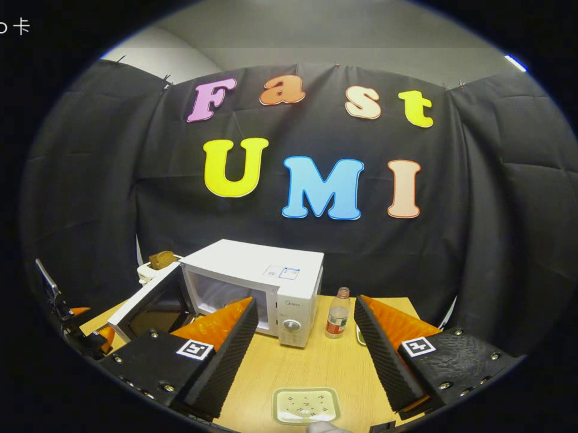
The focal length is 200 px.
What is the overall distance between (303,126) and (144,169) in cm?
91.6

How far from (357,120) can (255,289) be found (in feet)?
2.860

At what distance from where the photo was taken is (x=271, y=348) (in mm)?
440

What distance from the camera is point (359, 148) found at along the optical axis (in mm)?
760

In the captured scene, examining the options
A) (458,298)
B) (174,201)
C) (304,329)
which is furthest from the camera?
(174,201)

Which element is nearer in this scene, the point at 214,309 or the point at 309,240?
the point at 214,309

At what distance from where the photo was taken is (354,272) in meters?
0.816

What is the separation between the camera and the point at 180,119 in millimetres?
825

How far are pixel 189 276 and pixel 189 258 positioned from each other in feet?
0.199

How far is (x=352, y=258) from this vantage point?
81.2 centimetres

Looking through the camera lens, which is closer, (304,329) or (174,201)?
(304,329)

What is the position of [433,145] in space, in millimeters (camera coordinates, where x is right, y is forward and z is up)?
(695, 683, 405)

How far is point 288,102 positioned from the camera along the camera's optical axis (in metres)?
0.777

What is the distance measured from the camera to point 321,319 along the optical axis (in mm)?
588

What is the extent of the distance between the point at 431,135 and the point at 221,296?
1.216m

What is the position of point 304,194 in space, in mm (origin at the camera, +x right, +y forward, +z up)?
(65, 817, 107)

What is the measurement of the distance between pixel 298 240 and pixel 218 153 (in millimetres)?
602

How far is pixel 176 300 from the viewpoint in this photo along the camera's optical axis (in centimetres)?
45.4

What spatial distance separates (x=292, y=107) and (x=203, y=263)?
0.827 metres

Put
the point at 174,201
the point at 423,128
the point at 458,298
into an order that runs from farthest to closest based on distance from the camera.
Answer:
the point at 174,201, the point at 423,128, the point at 458,298

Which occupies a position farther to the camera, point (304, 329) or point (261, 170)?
point (261, 170)

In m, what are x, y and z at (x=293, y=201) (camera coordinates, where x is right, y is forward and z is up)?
(0.019, 0.825, 0.075)

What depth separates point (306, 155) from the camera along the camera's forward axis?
2.613ft
